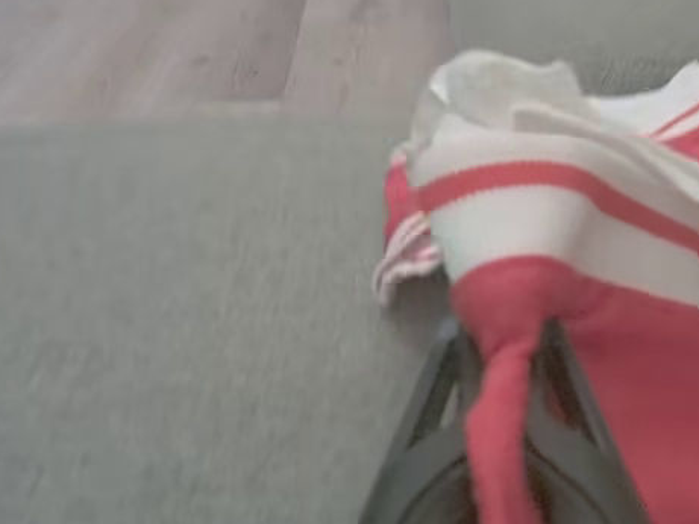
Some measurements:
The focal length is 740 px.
Prompt: the camera and the spot at pixel (9, 409) less than 33 centimeters apart?
Response: Yes

Prompt: I'm checking: the spot at pixel (652, 406) further than 5.6 centimeters from the camera?
Response: Yes

Prompt: How far into the scene is the spot at pixel (279, 468), counting from the camera (centimeters)?
Response: 17.2

Prompt: Tell me how far into the scene the spot at pixel (438, 476) sits, measured from the camera. In centimeters, please.
Response: 7.5

Prompt: Estimate how far the spot at pixel (222, 500) lies from the spot at pixel (9, 409) in the physical scene. In centimeters, please.
Response: 6.6

Prompt: What depth does the camera see the spot at pixel (222, 500) at (centimeters)?
Response: 16.8

